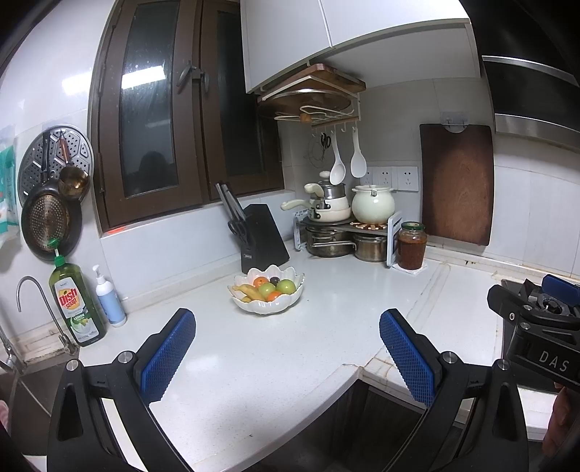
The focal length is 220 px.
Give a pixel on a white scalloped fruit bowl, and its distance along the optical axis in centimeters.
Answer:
(267,305), 49.2 centimeters

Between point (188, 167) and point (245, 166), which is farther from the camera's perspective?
point (245, 166)

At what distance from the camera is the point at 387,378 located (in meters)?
0.30

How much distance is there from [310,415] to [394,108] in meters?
0.92

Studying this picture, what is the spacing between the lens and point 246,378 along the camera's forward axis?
1.118 feet

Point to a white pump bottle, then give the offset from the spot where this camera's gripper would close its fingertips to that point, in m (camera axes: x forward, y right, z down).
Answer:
(109, 296), offset (0.322, -0.485, 0.101)

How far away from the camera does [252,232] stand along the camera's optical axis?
2.272ft

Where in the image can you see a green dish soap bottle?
(76, 301)

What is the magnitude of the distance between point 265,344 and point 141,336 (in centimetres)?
33.3

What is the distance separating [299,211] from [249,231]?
0.28 metres

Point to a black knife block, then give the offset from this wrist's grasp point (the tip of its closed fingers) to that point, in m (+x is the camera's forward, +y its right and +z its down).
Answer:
(262,239), offset (0.597, -0.083, -0.057)

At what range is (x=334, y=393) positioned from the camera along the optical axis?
0.30 meters

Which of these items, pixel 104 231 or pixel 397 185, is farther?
pixel 397 185

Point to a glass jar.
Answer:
(411,245)

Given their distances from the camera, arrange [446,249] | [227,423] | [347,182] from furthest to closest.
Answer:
[347,182] → [446,249] → [227,423]

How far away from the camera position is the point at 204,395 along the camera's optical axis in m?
0.30

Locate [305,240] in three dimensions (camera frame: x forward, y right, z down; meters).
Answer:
(0.950, 0.075, -0.027)

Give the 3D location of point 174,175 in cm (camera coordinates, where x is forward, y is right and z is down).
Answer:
(63.1, -36.7, -23.0)

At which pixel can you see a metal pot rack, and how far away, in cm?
(394, 238), 66.5 cm

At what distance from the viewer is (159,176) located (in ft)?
1.98

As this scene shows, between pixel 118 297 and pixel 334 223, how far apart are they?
78.1cm

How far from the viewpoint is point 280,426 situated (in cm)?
24.4

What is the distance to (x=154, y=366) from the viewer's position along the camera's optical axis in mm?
64
